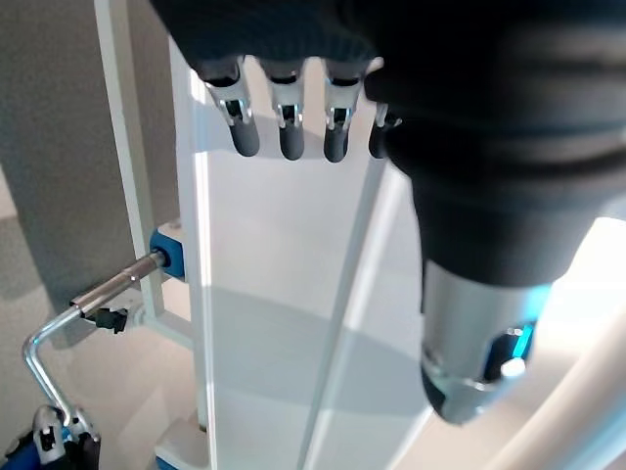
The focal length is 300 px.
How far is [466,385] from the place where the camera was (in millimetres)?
69

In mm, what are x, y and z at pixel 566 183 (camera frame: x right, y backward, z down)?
(35, -43, -10)

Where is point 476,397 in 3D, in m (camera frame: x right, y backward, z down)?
(0.036, -0.070, 0.033)

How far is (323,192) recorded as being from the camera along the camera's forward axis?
18.2 centimetres

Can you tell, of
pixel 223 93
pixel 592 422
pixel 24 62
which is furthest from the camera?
pixel 24 62

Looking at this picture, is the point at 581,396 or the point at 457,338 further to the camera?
the point at 581,396

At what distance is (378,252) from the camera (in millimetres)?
182

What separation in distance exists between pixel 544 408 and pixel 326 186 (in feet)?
0.617

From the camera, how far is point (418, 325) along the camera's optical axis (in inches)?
7.48

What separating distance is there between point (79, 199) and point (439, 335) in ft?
1.839

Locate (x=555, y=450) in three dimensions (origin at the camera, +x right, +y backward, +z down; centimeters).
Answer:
(13.8, -17.9, 11.6)

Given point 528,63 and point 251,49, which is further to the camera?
point 251,49

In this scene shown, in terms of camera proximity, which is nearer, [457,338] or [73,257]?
[457,338]

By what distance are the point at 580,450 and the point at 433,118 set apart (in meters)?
0.220

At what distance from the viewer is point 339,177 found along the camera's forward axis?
6.90 inches

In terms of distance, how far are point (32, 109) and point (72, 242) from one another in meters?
0.187

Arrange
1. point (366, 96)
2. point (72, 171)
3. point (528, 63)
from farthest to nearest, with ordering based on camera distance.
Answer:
point (72, 171) > point (366, 96) > point (528, 63)

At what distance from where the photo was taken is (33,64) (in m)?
0.368

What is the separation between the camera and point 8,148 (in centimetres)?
37.4

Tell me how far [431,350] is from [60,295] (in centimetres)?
59.5

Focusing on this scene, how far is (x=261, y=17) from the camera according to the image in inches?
2.19

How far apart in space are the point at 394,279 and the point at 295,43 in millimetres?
144

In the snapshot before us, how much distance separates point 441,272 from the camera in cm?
6.0
